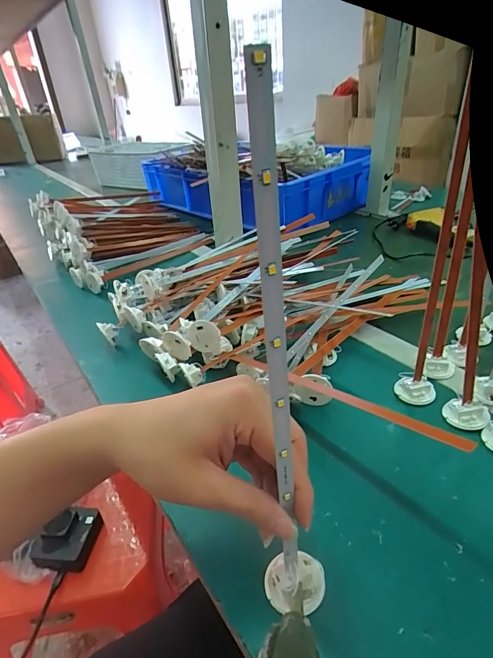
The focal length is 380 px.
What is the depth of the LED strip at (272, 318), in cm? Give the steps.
Edge pixels: (258, 44), (289, 579)
Physical size ≈ 25.1 cm
Size in the image = √((289 - 258)² + (579 - 44)²) = 536 px
Depth = focal length × physical size / size in the image = 380 × 25.1 / 536 = 17.8 cm
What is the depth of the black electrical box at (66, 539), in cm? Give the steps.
Edge pixels: (32, 541), (96, 541)
Physical size ≈ 9.2 cm
Size in the image = 96 - 32 = 64 px
Depth = focal length × physical size / size in the image = 380 × 9.2 / 64 = 54.6 cm
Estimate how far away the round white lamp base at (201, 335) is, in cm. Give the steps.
Edge pixels: (203, 319), (203, 353)
Physical size ≈ 3.9 cm
Size in the image = 353 - 319 = 34 px
Depth = focal length × physical size / size in the image = 380 × 3.9 / 34 = 43.6 cm
